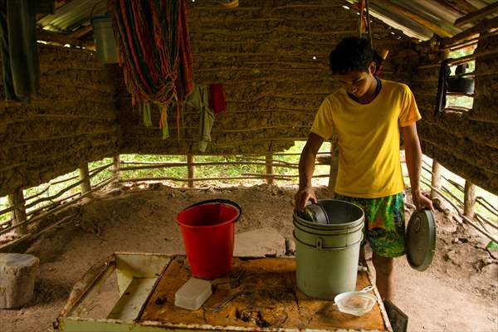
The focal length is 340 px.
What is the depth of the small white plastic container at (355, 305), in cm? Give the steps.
Endpoints: (333, 301), (376, 301)
Real size ≈ 16.7 cm
Apparent size = 376 - 333 = 43 px
Depth = focal length · real size / apparent size = 340 · 16.7 / 43 = 132.0 cm
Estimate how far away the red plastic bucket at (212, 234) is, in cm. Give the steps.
Endpoints: (210, 199), (209, 279)
Real size ≈ 35.5 cm
Apparent size = √((210 - 209)² + (279 - 199)²) = 80 px
Depth = focal length · real size / apparent size = 340 · 35.5 / 80 = 150.9 cm
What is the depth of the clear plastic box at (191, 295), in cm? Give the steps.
Endpoints: (175, 293), (212, 293)
Real size ≈ 14.7 cm
Apparent size = 212 - 175 = 37 px
Depth = focal length · real size / apparent size = 340 · 14.7 / 37 = 135.1 cm
